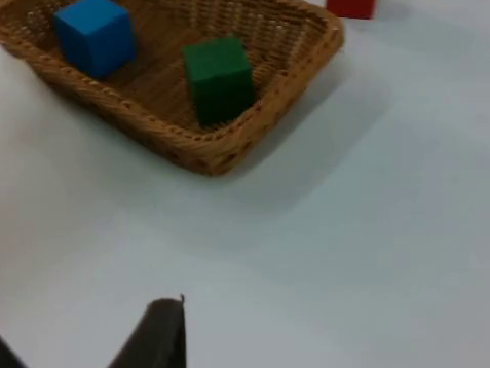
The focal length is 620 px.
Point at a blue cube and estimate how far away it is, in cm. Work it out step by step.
Pixel: (92, 27)
Opposite edges: (79, 0), (112, 70)
Size in pixels = sqrt((112 - 79)**2 + (70 - 0)**2) = 77 px
Actual size ~ 7.0 cm
Depth = focal length * actual size / size in pixels = 620 * 7.0 / 77 = 56.4 cm
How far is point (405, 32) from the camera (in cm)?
62.5
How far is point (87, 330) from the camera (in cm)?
42.8
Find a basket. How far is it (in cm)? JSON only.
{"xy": [182, 1], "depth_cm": 62.9}
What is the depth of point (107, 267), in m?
0.460
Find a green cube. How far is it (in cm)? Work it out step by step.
Pixel: (218, 65)
Opposite edges: (190, 87), (251, 73)
Size in pixels = sqrt((251 - 190)**2 + (87 - 73)**2) = 63 px
Actual size ~ 5.1 cm
Depth = focal length * actual size / size in pixels = 620 * 5.1 / 63 = 50.2 cm
